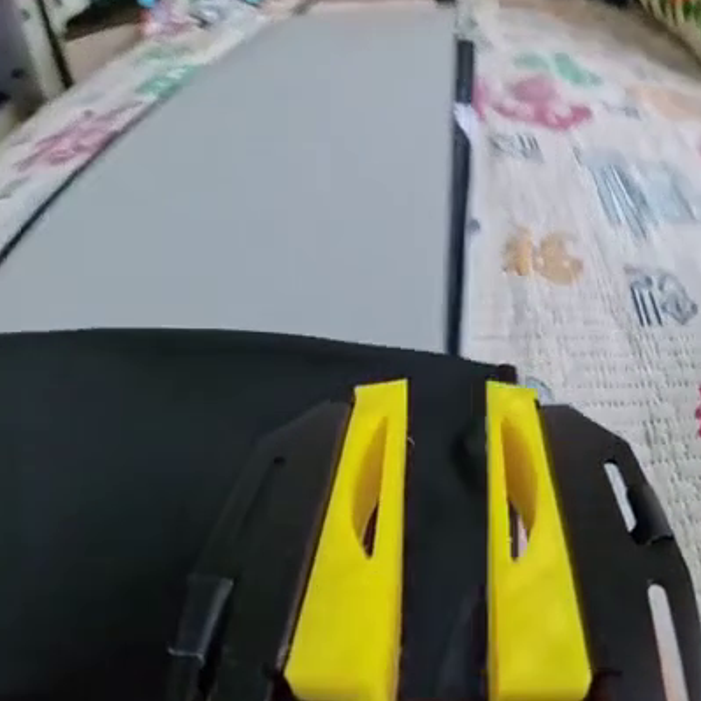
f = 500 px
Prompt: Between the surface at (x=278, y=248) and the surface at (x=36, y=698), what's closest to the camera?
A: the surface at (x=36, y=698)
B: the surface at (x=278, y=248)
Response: A

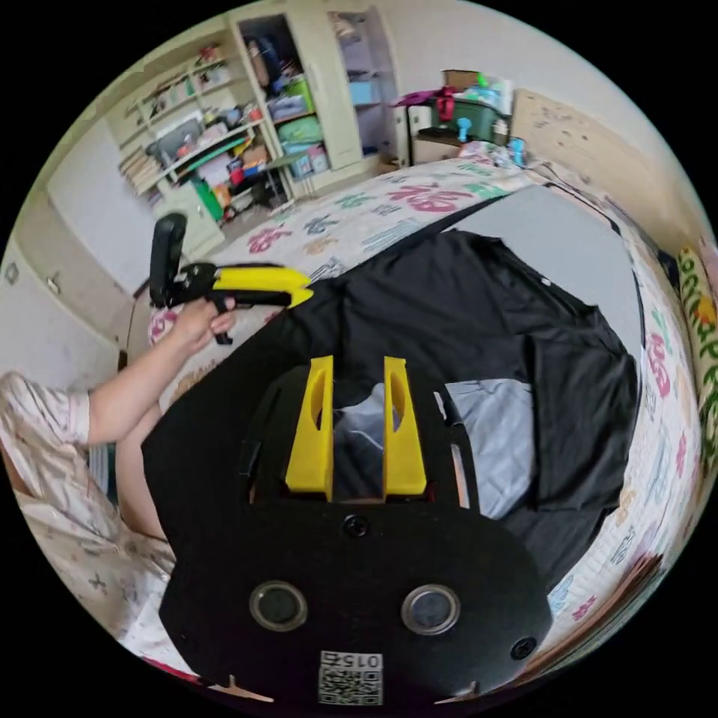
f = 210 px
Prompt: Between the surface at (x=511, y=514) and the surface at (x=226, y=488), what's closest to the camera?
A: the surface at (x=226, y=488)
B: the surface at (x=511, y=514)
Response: B

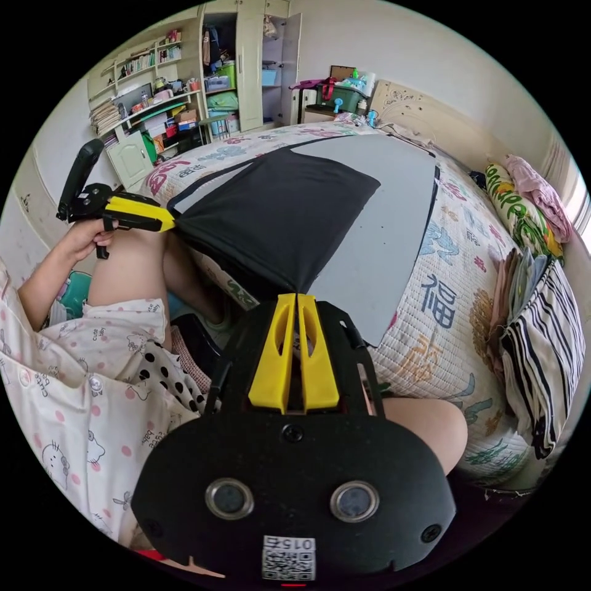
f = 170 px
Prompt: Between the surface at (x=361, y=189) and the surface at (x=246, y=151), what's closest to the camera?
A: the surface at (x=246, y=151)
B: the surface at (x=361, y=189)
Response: B

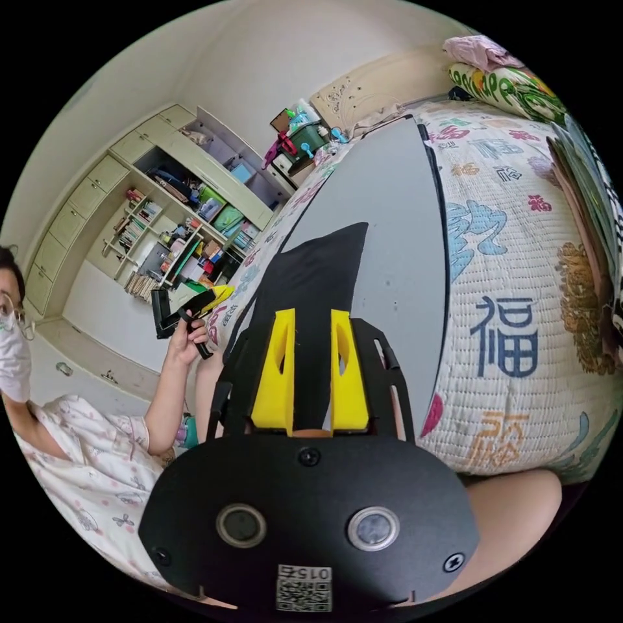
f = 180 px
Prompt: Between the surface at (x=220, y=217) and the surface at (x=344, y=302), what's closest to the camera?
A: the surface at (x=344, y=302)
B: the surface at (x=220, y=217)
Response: A

